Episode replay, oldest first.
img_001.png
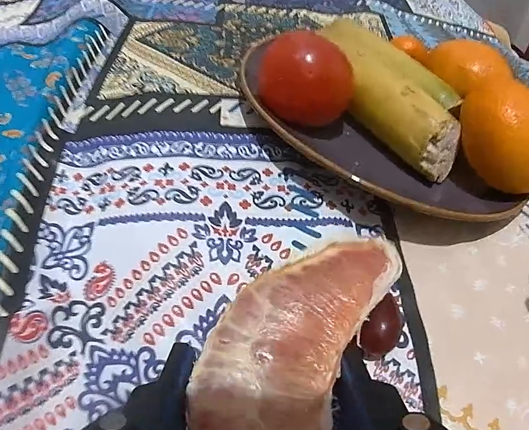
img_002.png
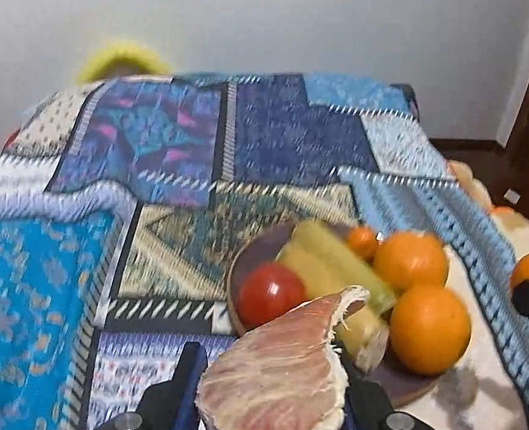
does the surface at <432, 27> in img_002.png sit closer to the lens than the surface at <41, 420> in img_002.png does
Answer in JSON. {"estimate": false}
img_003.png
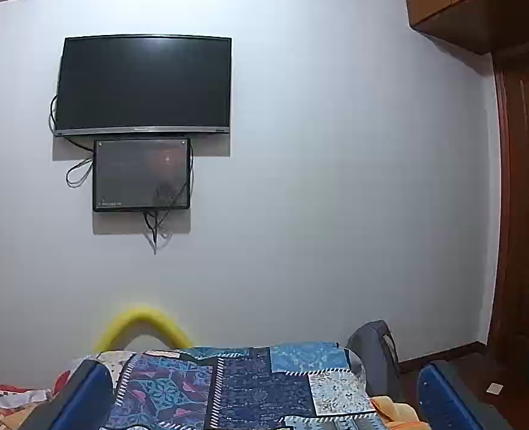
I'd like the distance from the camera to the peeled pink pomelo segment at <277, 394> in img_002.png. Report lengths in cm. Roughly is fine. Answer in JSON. {"estimate_cm": 9}
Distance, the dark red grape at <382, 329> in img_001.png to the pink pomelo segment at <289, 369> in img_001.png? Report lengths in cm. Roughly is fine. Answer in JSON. {"estimate_cm": 4}
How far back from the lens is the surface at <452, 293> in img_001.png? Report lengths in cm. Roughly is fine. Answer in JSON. {"estimate_cm": 15}
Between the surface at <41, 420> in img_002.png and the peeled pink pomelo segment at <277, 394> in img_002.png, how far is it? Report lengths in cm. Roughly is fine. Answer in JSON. {"estimate_cm": 19}
